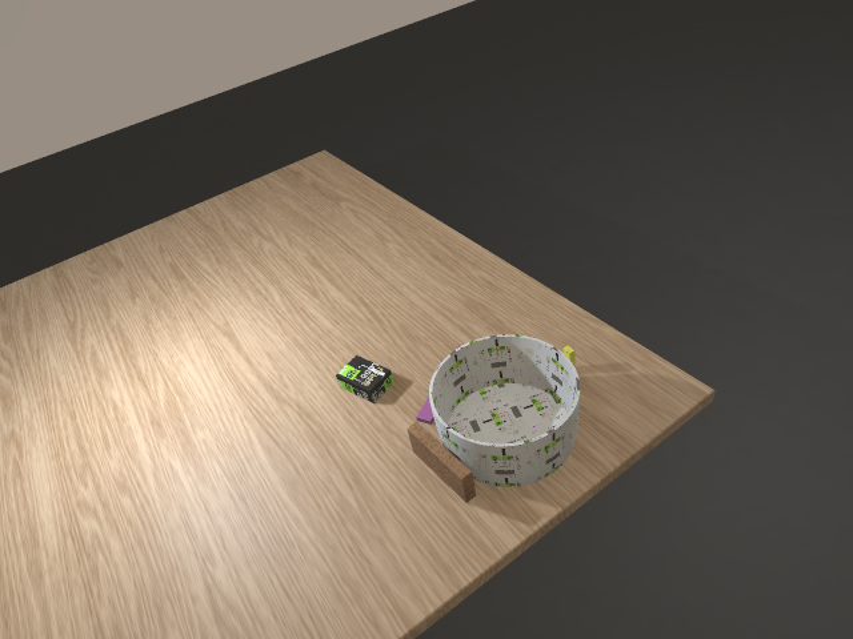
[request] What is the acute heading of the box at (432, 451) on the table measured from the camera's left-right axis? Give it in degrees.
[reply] 51
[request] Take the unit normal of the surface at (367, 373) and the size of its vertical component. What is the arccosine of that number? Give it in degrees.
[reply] 0
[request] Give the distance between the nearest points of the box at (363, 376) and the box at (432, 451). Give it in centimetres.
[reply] 14
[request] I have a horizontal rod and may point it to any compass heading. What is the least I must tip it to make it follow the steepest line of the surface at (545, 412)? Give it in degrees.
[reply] 0
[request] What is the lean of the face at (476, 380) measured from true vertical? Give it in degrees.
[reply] 6
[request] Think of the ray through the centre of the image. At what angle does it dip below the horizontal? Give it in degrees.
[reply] 40
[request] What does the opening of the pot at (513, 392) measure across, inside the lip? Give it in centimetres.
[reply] 23
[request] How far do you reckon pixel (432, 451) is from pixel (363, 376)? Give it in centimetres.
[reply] 25
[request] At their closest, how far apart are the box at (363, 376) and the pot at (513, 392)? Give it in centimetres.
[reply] 13
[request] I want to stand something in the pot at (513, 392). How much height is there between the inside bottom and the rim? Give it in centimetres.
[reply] 11
